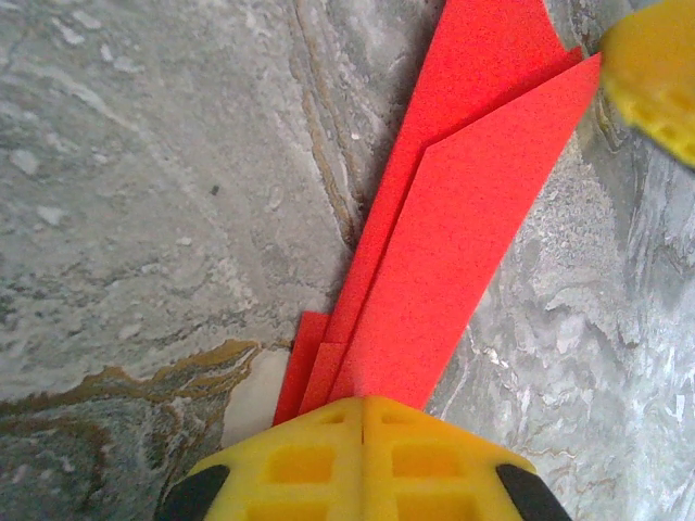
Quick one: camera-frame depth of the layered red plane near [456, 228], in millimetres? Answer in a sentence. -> The distance between the lens and the layered red plane near [456, 228] is 107mm.
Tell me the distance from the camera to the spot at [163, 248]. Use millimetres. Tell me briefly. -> From the lens, the spot at [163, 248] is about 64mm away.
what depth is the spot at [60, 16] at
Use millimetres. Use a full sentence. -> The distance between the camera and the spot at [60, 16] comes out to 53mm.
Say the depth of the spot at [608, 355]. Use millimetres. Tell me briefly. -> The spot at [608, 355] sits 200mm from the camera.
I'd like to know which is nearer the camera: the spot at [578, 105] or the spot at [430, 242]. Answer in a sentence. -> Of the spot at [578, 105] and the spot at [430, 242], the one in front from the camera's view is the spot at [430, 242].
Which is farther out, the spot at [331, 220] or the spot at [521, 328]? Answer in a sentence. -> Comparing how far the spot at [331, 220] and the spot at [521, 328] are from the camera, the farther is the spot at [521, 328].
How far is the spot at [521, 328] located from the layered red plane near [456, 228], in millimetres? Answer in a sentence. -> The distance of the spot at [521, 328] from the layered red plane near [456, 228] is about 55mm.
